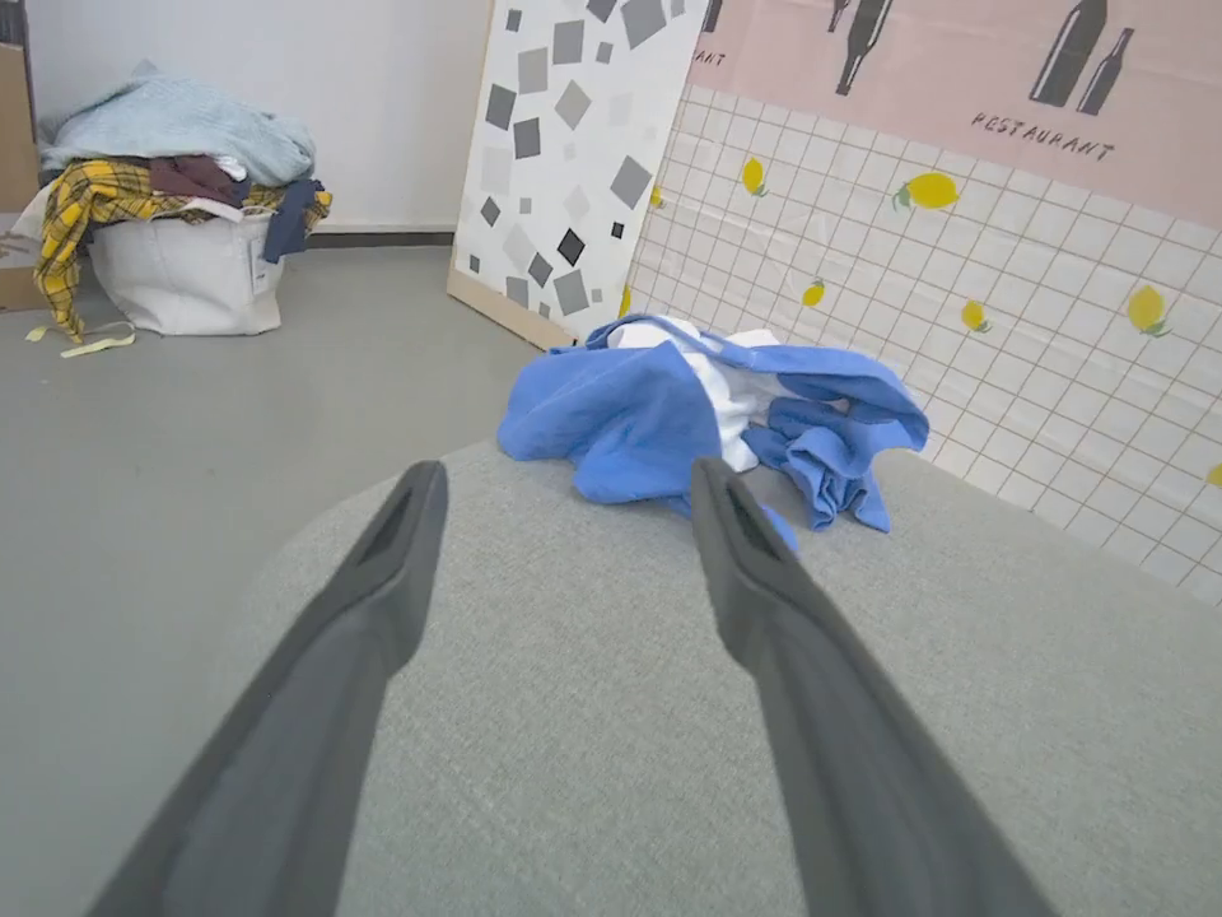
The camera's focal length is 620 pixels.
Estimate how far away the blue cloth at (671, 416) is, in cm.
40.4
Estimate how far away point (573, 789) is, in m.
0.241
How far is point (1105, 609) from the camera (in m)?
0.380
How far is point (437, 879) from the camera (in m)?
0.219
